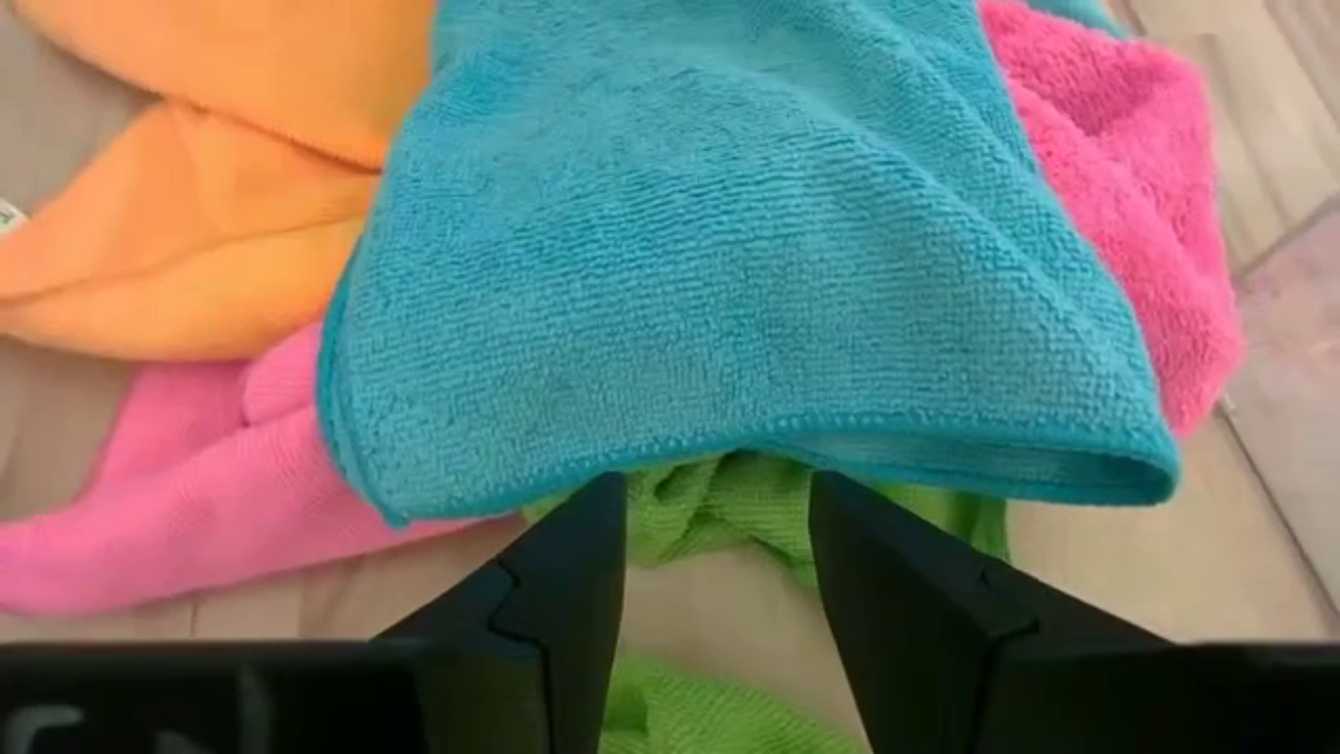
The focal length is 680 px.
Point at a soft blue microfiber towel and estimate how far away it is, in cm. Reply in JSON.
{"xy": [723, 248], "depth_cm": 14.1}
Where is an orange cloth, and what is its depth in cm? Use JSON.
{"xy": [174, 264], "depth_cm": 19.3}
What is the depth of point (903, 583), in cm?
7.4
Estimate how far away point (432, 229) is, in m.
0.158
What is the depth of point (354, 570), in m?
0.196
